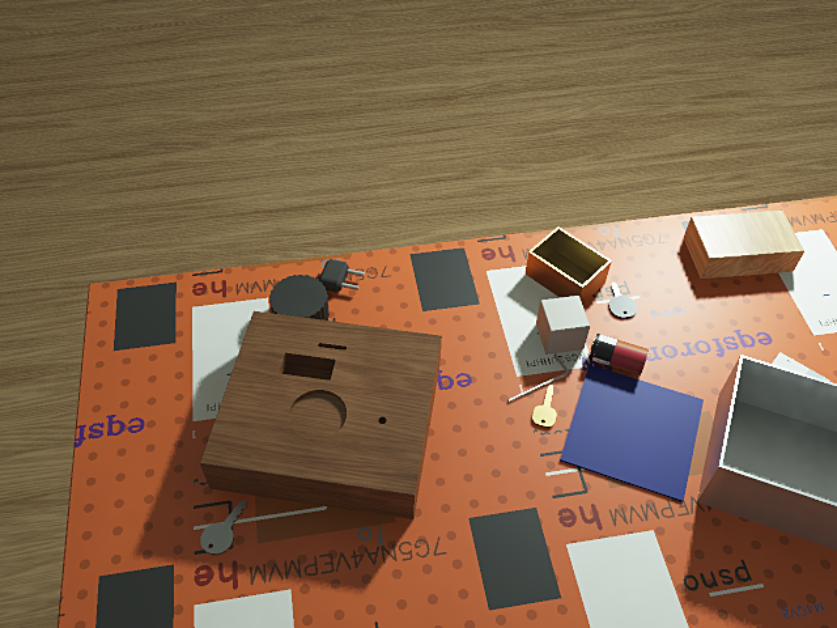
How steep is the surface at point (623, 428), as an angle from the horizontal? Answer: 0°.
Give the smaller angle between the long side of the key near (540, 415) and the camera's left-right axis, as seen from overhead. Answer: 73°.
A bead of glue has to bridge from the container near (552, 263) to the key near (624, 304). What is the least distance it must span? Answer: 0.7 centimetres.
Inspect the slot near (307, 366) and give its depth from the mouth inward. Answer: 1.9 centimetres.
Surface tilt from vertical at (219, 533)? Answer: 90°.
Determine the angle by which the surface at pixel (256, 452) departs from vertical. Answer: 90°.
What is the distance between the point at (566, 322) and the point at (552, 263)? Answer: 11.1 centimetres.
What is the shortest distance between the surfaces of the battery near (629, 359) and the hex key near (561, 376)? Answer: 2.2 centimetres.
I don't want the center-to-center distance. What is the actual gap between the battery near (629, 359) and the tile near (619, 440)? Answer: 0.4 centimetres.
